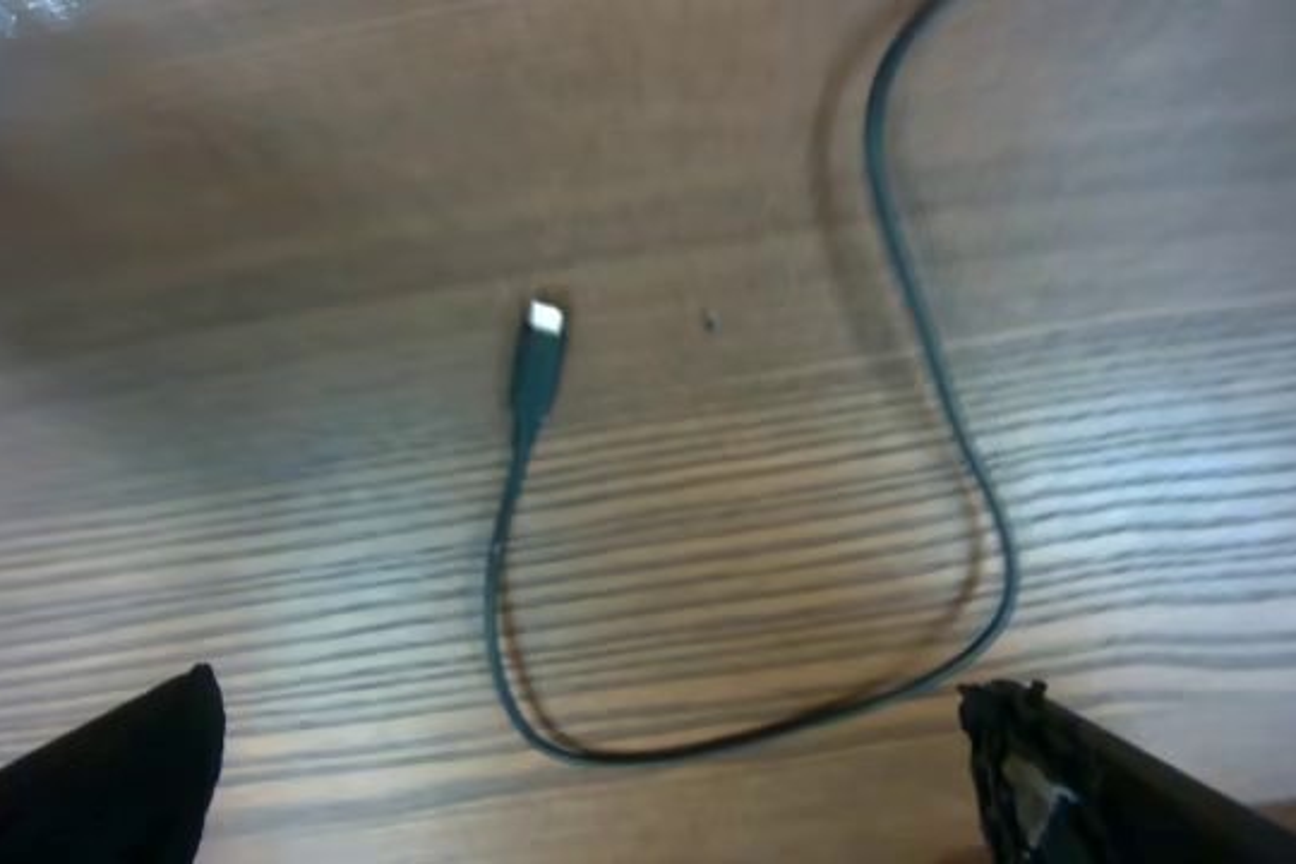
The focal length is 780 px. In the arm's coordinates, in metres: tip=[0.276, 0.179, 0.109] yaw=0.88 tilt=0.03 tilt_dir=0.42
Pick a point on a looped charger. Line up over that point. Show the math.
Looped charger: pixel (531, 361)
Where the gripper would land: (588, 363)
Offset right in the image: about -0.015 m
Offset up in the image: about 0.002 m
Image right, in the arm's axes = (cos(yaw), sin(yaw)) = (cos(0.88), sin(0.88)) = (0.637, 0.771)
Image up, in the arm's axes = (-sin(yaw), cos(yaw)) = (-0.771, 0.637)
Move = offset right * image right + offset up * image up = -0.015 * (0.637, 0.771) + 0.002 * (-0.771, 0.637) = (-0.011, -0.010) m
Goal = tip + move = (0.276, 0.179) + (-0.011, -0.010) = (0.265, 0.169) m
Length of the move = sqrt((-0.011)^2 + (-0.010)^2) = 0.015 m
Lined up before the move (within 0.02 m)? 0.015 < 0.02, so yes
